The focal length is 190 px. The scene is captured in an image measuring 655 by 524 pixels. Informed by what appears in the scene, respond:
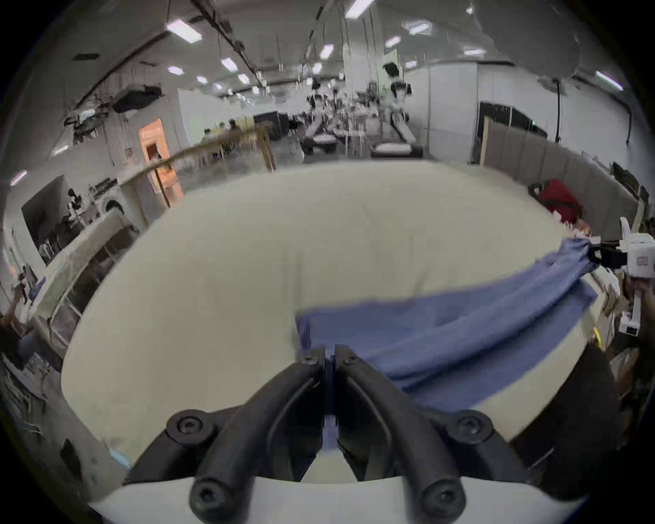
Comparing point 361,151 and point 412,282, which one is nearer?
point 412,282

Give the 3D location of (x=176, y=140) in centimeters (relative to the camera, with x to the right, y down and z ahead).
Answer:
(-476.2, -385.1, 406.9)

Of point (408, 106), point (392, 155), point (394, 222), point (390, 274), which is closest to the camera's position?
point (390, 274)

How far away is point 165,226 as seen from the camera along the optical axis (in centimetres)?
58.4

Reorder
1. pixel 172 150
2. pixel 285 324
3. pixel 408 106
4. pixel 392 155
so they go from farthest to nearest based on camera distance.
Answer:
pixel 172 150, pixel 408 106, pixel 392 155, pixel 285 324

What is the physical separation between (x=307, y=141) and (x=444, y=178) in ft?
10.420

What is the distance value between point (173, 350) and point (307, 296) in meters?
0.230

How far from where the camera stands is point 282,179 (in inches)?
29.57

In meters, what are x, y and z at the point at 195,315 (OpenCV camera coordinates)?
(-0.216, 0.086, 0.263)

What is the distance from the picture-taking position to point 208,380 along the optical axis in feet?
0.600

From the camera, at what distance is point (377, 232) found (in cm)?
38.8

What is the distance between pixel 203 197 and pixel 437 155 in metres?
3.353

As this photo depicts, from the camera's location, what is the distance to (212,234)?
457mm

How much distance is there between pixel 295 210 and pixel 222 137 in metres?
1.451

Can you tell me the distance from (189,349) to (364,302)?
264 millimetres

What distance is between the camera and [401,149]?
2112mm

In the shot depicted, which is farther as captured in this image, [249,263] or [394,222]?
[394,222]

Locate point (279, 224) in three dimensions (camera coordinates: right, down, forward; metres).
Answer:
(-0.116, -0.091, 0.448)

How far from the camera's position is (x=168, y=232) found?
52.6 cm

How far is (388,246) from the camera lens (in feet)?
1.138

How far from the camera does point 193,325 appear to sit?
24.8 cm

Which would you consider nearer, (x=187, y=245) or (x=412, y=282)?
(x=412, y=282)

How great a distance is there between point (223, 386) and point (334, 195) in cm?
52.5
